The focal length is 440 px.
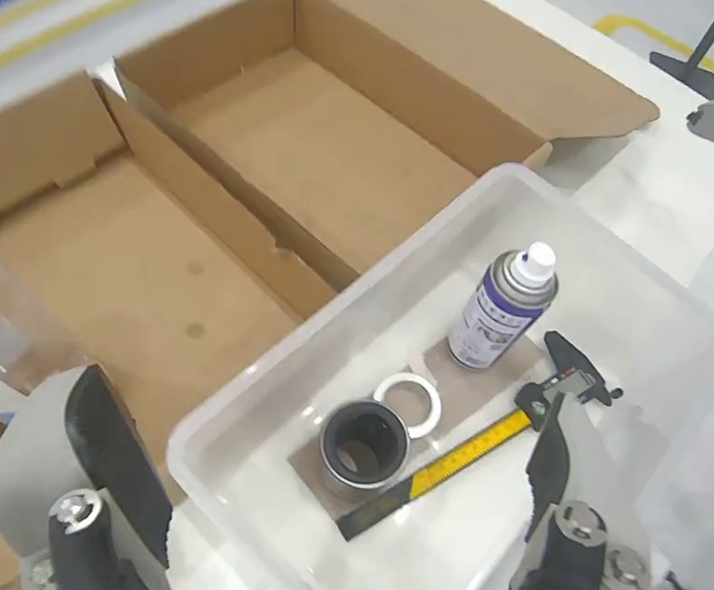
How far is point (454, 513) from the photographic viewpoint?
282 millimetres

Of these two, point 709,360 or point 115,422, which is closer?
point 115,422

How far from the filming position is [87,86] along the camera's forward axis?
1.233 feet

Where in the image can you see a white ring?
[407, 403]

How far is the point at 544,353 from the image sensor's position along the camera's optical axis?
0.356 m

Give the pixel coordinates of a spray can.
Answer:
(501,311)

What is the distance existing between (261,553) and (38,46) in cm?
236.1

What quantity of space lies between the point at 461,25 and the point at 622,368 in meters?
0.444

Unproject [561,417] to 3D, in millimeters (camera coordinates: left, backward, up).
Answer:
(-53, -112, -31)

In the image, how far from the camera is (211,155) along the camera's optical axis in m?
0.345

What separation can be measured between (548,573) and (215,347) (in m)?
0.293

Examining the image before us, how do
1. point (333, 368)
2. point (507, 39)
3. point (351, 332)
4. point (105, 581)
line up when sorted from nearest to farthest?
point (105, 581) → point (351, 332) → point (333, 368) → point (507, 39)

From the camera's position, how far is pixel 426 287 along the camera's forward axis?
1.216ft

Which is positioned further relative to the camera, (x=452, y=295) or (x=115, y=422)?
(x=452, y=295)

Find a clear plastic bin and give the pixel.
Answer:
(669, 271)

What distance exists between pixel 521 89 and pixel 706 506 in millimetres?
1116

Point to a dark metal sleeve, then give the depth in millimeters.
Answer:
[363, 454], 259 millimeters

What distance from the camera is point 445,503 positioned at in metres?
0.286

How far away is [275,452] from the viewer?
29.0 centimetres

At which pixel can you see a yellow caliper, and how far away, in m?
(468,451), 0.298 m

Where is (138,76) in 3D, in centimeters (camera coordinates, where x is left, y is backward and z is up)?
(19.8, -41.2, 19.8)

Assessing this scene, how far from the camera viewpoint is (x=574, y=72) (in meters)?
0.559
